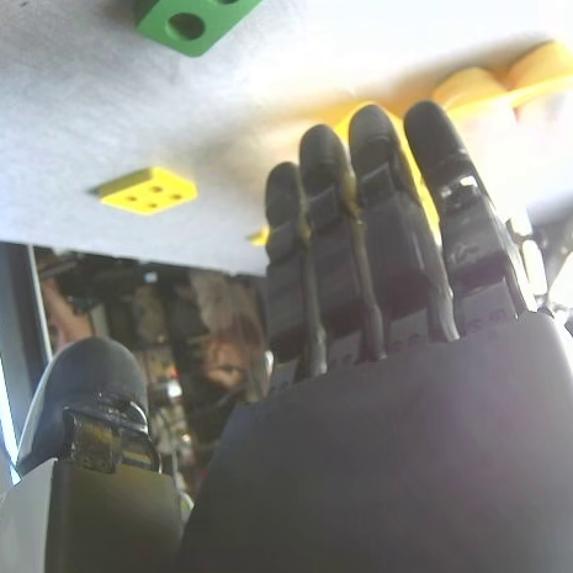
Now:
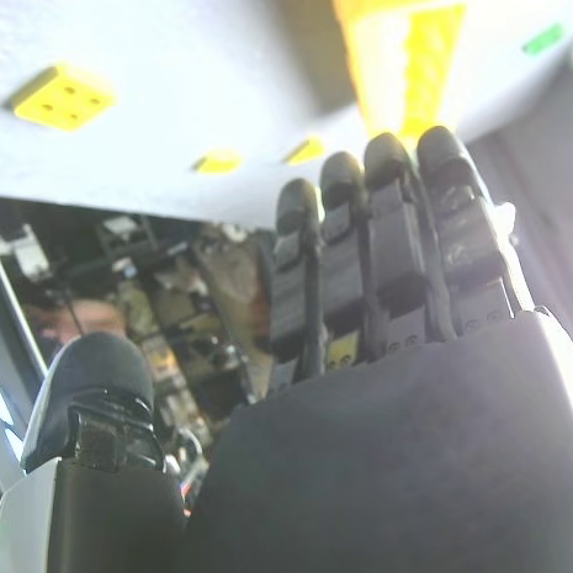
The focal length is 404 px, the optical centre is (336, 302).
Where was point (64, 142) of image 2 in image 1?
[136, 217]
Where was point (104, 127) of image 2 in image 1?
[176, 209]
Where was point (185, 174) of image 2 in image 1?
[236, 242]
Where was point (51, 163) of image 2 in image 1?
[117, 229]
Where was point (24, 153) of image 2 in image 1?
[95, 221]
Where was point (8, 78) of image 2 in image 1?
[102, 174]
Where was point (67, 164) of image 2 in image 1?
[131, 230]
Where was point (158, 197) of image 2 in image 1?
[205, 255]
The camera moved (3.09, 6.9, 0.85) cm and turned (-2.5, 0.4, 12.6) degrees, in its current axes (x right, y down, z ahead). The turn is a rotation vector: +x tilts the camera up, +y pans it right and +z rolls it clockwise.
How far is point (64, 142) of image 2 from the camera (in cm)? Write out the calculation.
In image 1: (136, 217)
Lens distortion: small
Without the rotation = (136, 217) rotated by (2.5, -0.4, -12.6) degrees = (115, 245)
Shift in y = 245 − 142 = 103 px
Pixels from centre = 245 − 302 = -57 px
Depth = (focal length × move down − pixels from centre × move ahead) / shift = (404 × 6.9 − (-57) × 0.85) / 103 = (2787.6 − (-48.45)) / 103 = 2836.05 / 103 = 27.5 cm
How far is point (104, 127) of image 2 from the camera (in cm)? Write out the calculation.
In image 1: (176, 209)
Lens distortion: small
Without the rotation = (176, 209) rotated by (2.5, -0.4, -12.6) degrees = (153, 228)
Shift in y = 228 − 127 = 101 px
Pixels from centre = 228 − 302 = -74 px
Depth = (focal length × move down − pixels from centre × move ahead) / shift = (404 × 6.9 − (-74) × 0.85) / 101 = (2787.6 − (-62.9)) / 101 = 2850.5 / 101 = 28.2 cm
